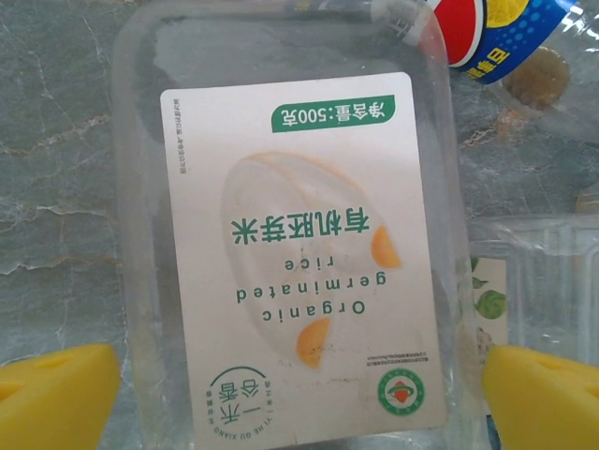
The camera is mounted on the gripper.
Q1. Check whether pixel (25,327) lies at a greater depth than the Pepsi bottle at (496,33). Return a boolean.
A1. true

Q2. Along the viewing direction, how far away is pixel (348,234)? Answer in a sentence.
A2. Pixel (348,234) sits about 8.8 cm away.

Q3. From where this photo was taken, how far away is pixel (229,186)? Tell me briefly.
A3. 8.6 cm, roughly.

